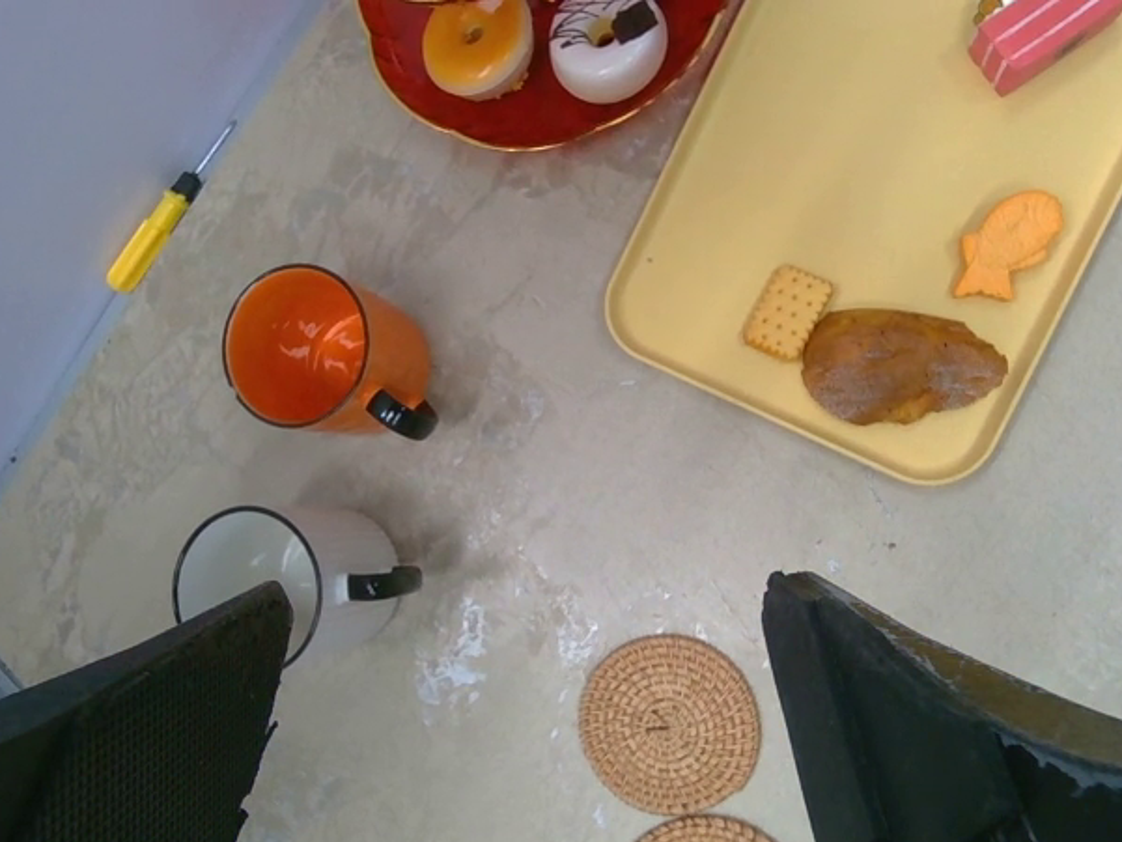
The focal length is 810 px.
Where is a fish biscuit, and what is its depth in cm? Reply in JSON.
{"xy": [1009, 241], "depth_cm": 40.2}
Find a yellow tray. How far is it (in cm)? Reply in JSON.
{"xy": [880, 114], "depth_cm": 43.6}
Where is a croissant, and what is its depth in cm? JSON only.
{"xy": [904, 364], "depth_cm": 40.5}
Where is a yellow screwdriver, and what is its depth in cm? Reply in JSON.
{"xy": [161, 230], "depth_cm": 55.2}
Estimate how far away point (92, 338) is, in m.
0.563
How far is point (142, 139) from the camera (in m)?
0.525
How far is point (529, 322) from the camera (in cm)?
48.1
